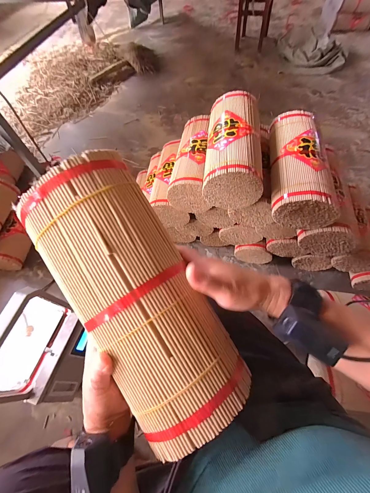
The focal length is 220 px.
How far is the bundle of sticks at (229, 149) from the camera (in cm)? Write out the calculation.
Edges: (233, 91), (233, 209)
Actual size ≈ 31.8 cm
Size in the image = 209 - 91 = 118 px
Depth = focal length · actual size / size in the image = 220 · 31.8 / 118 = 59.3 cm
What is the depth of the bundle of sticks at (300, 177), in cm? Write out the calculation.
Edges: (302, 110), (306, 229)
Actual size ≈ 31.1 cm
Size in the image = √((306 - 302)² + (229 - 110)²) = 119 px
Depth = focal length · actual size / size in the image = 220 · 31.1 / 119 = 57.5 cm
